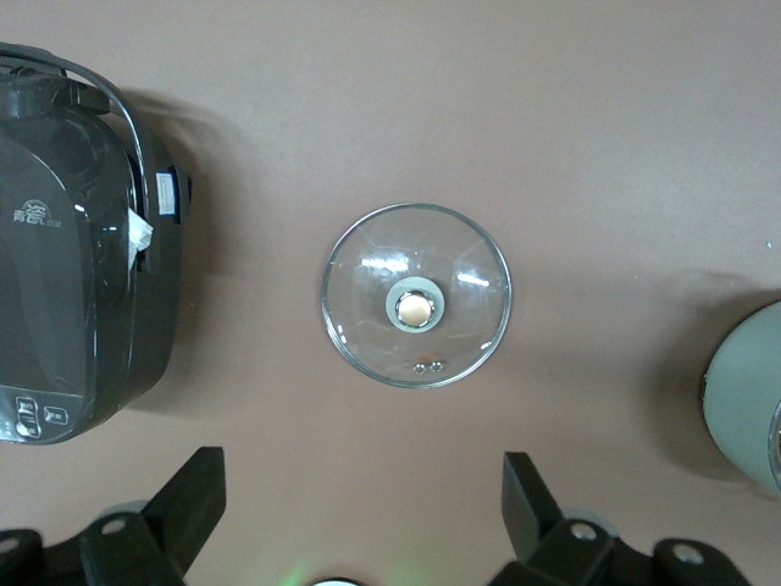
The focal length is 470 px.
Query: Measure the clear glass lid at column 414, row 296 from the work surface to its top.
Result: around 6.1 centimeters
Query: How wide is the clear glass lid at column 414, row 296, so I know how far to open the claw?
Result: around 23.9 centimeters
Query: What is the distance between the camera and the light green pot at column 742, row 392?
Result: around 52.1 centimeters
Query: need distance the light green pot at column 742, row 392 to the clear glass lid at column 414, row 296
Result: around 38.1 centimeters
